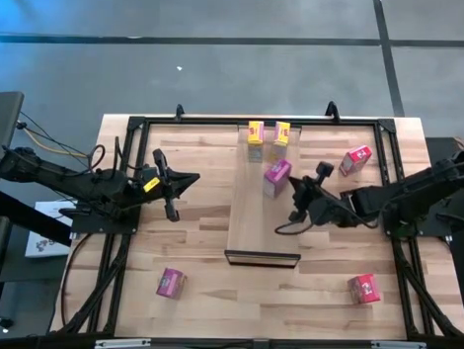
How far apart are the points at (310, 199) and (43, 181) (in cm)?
69.8
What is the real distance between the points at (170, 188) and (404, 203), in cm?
65.1
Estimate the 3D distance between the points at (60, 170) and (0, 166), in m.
0.165
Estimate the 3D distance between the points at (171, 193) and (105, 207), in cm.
27.2
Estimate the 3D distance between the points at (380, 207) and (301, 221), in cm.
22.6
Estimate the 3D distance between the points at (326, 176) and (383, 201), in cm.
16.0
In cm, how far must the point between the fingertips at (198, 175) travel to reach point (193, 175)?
1.5
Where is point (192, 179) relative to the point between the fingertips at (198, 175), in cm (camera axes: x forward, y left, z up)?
-1.1, 1.5, -1.0
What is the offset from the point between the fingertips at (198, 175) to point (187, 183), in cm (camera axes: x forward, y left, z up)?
-1.3, 2.7, -1.9
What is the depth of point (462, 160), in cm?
70.2
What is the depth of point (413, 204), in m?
0.885
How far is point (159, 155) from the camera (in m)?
0.774
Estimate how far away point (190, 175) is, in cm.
77.8
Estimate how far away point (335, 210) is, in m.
0.692
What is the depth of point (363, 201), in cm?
72.8
